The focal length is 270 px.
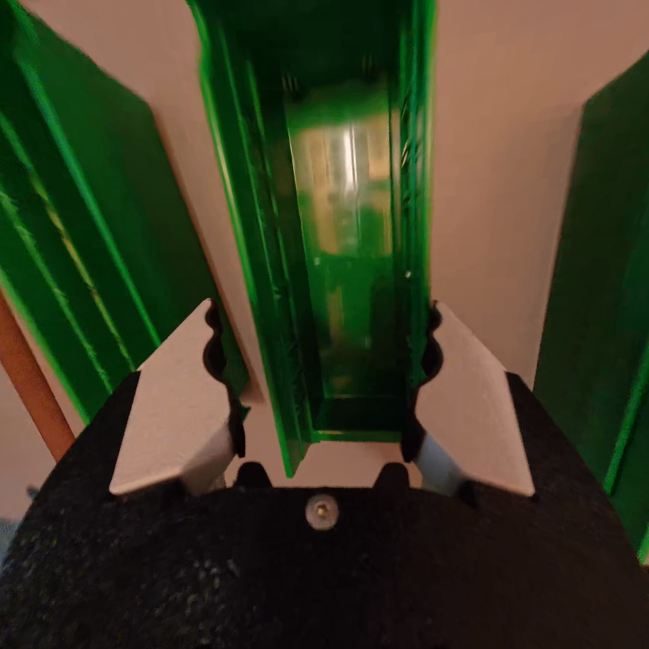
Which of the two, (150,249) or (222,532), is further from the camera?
(150,249)

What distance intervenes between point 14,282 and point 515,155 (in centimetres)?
36.7

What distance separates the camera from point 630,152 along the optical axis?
143mm

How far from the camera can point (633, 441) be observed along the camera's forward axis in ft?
0.485

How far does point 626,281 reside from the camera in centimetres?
14.7

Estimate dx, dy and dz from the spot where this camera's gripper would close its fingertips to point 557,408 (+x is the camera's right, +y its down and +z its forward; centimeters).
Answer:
(18.5, 8.1, 6.4)

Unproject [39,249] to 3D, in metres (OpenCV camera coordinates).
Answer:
(-0.214, -0.056, 0.204)

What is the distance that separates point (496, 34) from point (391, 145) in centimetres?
8.9

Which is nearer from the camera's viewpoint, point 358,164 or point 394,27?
point 394,27

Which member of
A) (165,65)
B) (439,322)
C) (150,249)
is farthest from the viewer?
(165,65)

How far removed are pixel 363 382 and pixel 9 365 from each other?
0.429m

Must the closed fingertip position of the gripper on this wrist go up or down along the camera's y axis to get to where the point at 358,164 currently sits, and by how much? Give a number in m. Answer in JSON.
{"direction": "up", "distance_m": 0.107}

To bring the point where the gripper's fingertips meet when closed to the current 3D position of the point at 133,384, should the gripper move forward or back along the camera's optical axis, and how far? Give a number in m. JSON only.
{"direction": "back", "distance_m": 0.072}

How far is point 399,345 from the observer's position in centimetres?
25.2

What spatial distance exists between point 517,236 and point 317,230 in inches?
6.27

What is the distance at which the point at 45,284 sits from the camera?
0.208 meters

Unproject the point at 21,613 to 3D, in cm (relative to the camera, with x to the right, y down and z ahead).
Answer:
(-4.6, 4.4, 4.2)

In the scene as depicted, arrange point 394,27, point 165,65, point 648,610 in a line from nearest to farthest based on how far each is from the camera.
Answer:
point 648,610 → point 394,27 → point 165,65

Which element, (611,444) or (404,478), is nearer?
(404,478)

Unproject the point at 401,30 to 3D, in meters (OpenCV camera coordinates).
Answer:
(0.040, -0.153, 0.142)

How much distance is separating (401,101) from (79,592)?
0.218 m

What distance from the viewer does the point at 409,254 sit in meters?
0.160

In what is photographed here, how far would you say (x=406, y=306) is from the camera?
19.0 centimetres

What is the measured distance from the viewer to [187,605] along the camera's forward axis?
4.0 centimetres

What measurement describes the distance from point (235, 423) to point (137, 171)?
213 mm

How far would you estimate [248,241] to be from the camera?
6.02 inches

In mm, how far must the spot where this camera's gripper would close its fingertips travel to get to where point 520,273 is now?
178
